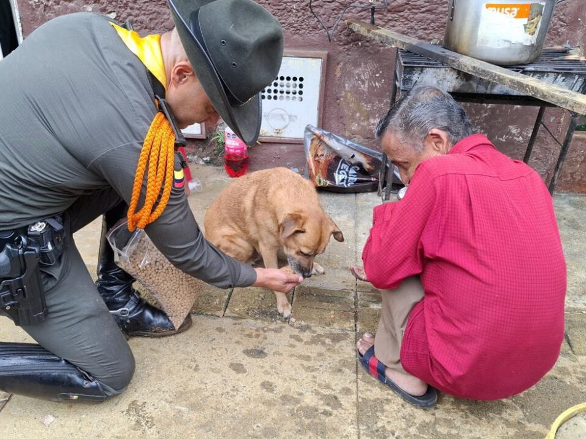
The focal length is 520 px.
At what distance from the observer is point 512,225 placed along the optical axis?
2.27m

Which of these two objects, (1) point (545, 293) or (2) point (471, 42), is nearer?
(1) point (545, 293)

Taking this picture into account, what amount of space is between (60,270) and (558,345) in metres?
2.44

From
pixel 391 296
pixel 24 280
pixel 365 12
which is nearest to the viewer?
pixel 24 280

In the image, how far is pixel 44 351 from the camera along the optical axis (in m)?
2.58

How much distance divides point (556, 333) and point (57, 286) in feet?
7.88

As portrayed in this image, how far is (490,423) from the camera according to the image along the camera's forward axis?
2.75m

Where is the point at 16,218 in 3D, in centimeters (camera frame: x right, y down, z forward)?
(-124, -1, 227)

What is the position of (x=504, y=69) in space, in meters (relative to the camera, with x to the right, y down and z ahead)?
(1.40, -1.00, 3.47)

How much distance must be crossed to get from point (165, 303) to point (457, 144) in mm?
1899

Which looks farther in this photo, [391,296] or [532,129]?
[532,129]

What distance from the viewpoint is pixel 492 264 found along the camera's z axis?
2.29 meters

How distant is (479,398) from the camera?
103 inches

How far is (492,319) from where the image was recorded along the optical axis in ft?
7.70

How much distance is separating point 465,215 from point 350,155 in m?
2.96

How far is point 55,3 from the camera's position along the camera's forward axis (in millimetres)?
5068

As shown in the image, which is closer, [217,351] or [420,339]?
[420,339]

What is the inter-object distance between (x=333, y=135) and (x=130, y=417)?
3332mm

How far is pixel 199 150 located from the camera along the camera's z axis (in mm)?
5654

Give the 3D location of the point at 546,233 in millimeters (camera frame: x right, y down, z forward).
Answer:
(1131, 60, 2342)

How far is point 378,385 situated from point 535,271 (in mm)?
1136

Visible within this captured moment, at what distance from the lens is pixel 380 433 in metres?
2.66

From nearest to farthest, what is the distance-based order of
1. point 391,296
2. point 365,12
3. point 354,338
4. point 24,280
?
point 24,280 < point 391,296 < point 354,338 < point 365,12
